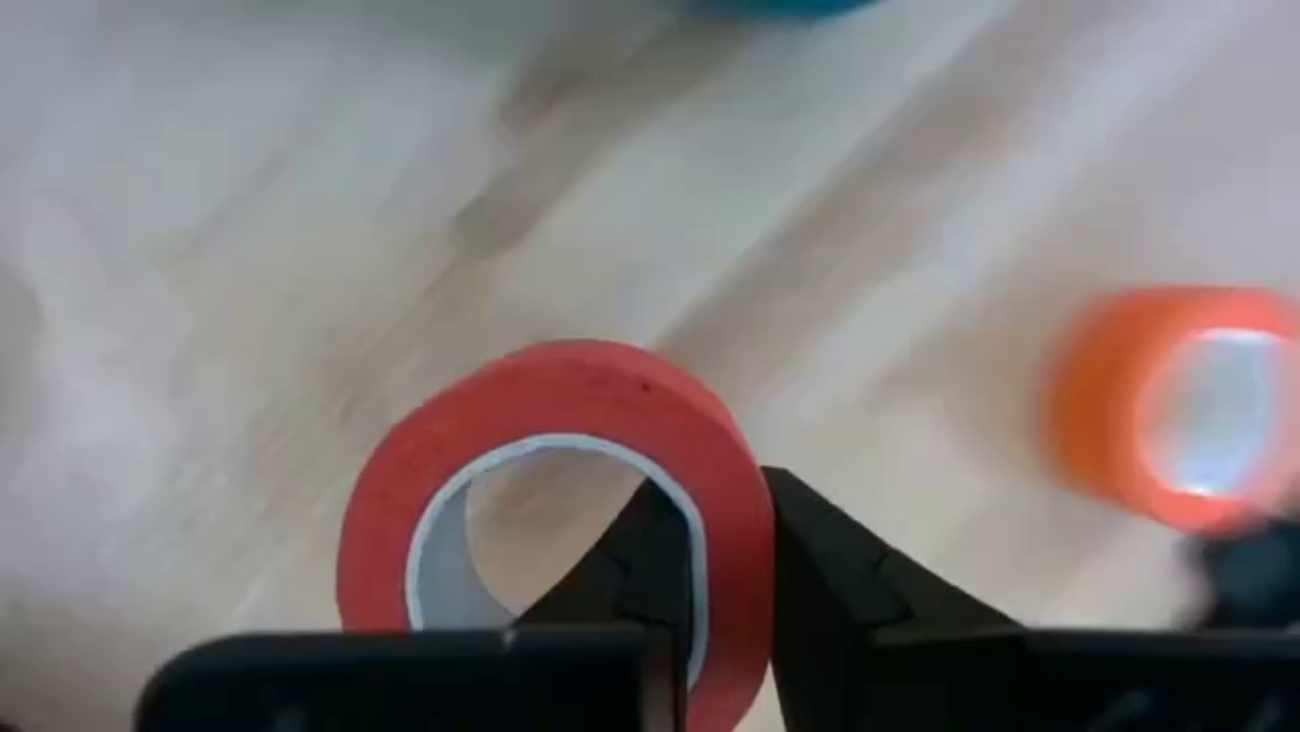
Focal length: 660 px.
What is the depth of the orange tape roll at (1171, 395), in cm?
16.8
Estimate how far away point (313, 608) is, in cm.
13.9
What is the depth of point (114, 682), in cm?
13.5
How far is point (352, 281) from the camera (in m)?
0.13
